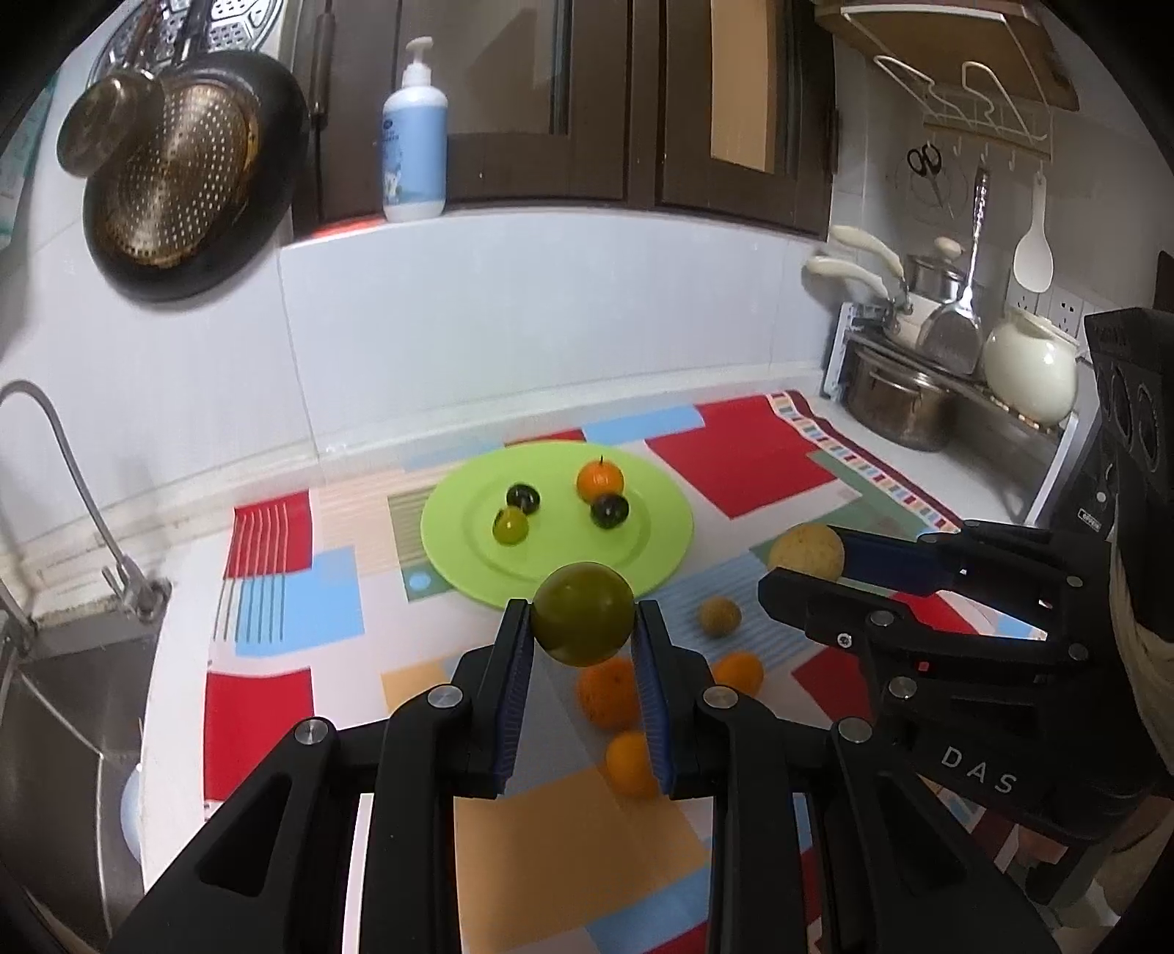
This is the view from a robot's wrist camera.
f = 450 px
the dark fruit at 585,607 breadth: 2.6 cm
the dark fruit at 585,607 range from camera: 10.5 cm
sensor-to-yellow fruit at 808,548 distance: 14.3 cm
the green plate depth from viewpoint: 34.3 cm
